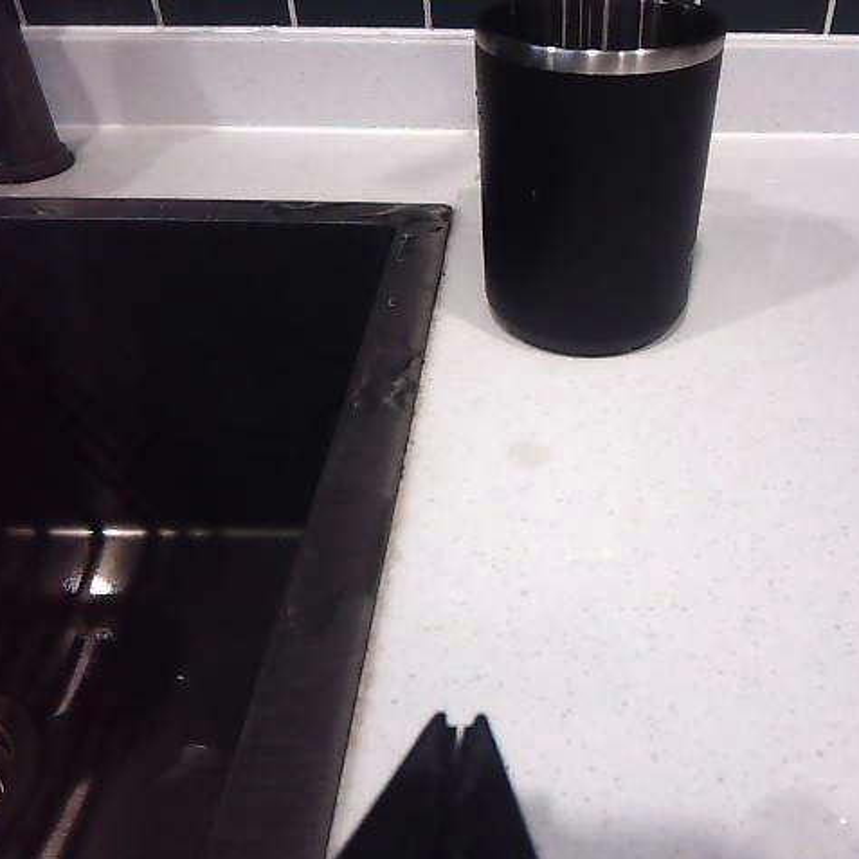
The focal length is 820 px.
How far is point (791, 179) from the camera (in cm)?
45.5
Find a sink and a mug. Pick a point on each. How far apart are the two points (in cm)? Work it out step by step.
Sink: at (175, 451), depth: about 47.0 cm
Mug: at (598, 170), depth: about 27.0 cm
Difference in the image plane: about 24.9 cm
Depth difference = 47.0 - 27.0 = 20.0 cm
Straight-line distance = sqrt(difference in the image plane^2 + depth difference^2) = sqrt(24.9^2 + 20.0^2) = 31.9 cm
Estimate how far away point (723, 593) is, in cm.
22.7
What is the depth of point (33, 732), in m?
0.404
